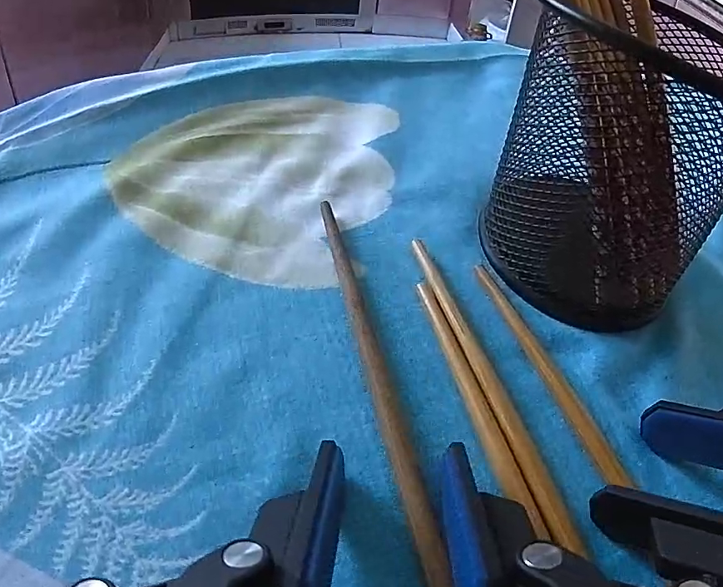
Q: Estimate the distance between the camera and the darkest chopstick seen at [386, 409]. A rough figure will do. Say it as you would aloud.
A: One hundred thirty-eight millimetres.
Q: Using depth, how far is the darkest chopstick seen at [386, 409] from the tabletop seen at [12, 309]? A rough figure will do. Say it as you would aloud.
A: One hundred thirty-five millimetres.
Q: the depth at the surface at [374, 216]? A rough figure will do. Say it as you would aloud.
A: One hundred ninety-three millimetres.
